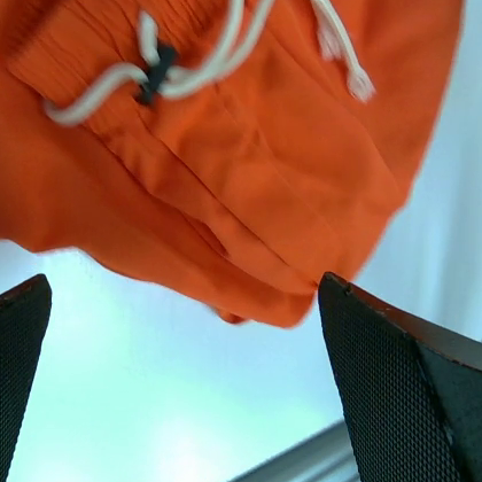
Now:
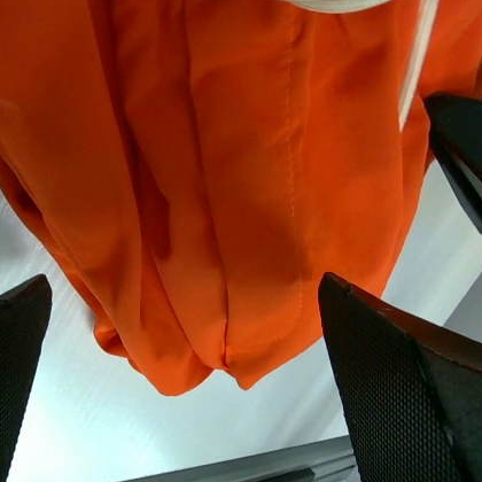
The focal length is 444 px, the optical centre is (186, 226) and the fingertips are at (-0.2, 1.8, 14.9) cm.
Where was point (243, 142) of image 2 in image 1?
[226, 164]
